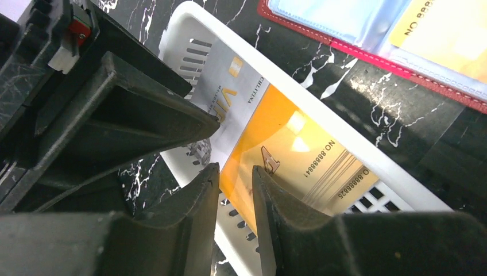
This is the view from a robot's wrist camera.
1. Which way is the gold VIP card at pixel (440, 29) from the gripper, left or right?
right
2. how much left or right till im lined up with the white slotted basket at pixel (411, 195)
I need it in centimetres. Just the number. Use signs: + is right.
6.2
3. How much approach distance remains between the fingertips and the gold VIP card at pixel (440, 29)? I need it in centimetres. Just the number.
1.5
